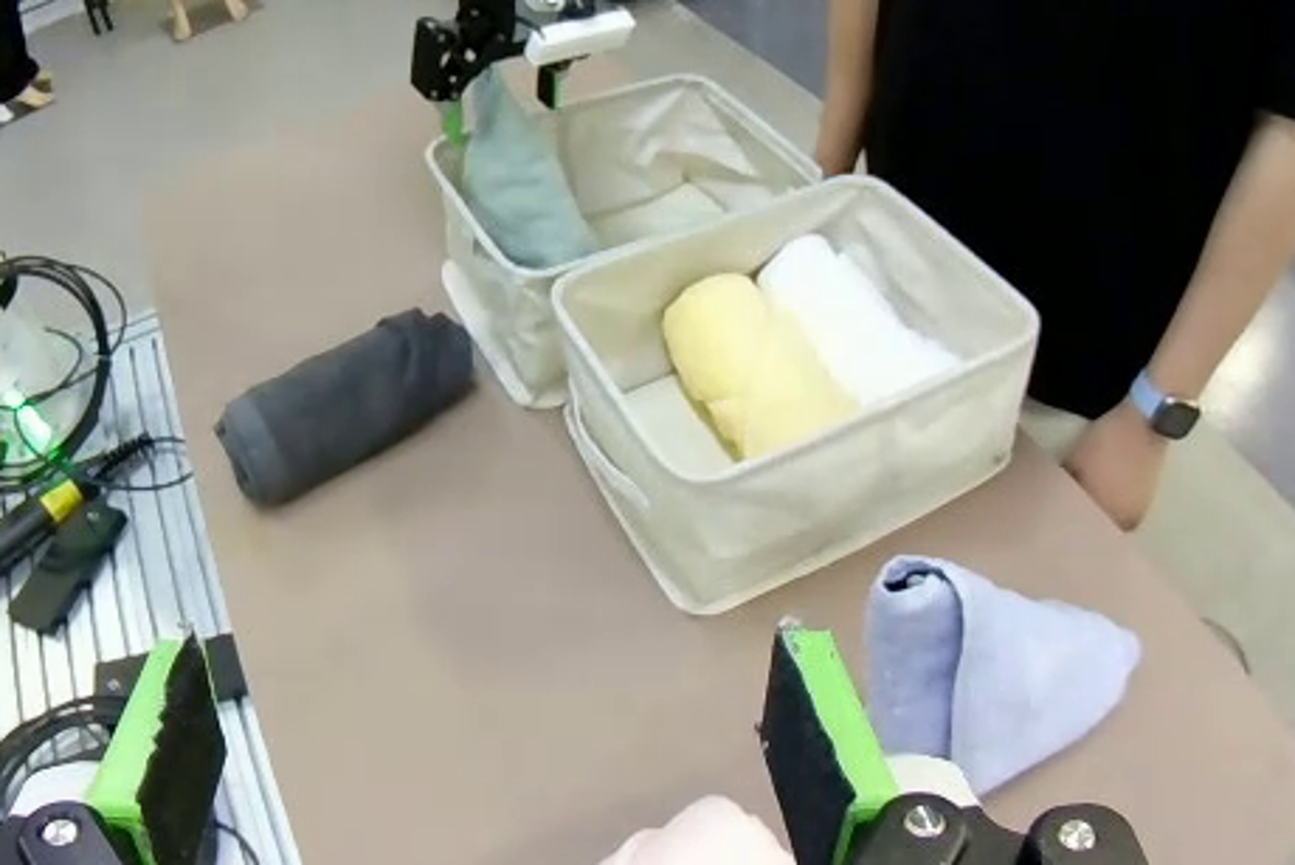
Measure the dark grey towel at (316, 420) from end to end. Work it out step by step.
True span ≈ 21.0 cm
Opposite edges: (234, 464), (468, 340)
Apparent span = sqrt((468 - 234)^2 + (464 - 340)^2) = 265 px
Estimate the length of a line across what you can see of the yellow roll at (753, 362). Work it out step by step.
True span ≈ 9.3 cm
Opposite edges: (697, 403), (800, 329)
Apparent span = sqrt((800 - 697)^2 + (403 - 329)^2) = 127 px
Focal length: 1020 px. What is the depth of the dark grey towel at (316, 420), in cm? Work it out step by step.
Distance = focal length * true span / apparent span = 1020 * 21.0 / 265 = 80.8 cm
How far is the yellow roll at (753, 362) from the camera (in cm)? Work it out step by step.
Distance = focal length * true span / apparent span = 1020 * 9.3 / 127 = 74.7 cm
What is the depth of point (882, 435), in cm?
59.1
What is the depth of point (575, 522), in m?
0.727
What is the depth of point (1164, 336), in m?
0.642
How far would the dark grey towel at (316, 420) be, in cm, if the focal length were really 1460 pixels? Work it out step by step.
Distance = focal length * true span / apparent span = 1460 * 21.0 / 265 = 115.7 cm
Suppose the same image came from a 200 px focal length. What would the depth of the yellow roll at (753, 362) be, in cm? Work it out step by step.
Distance = focal length * true span / apparent span = 200 * 9.3 / 127 = 14.6 cm
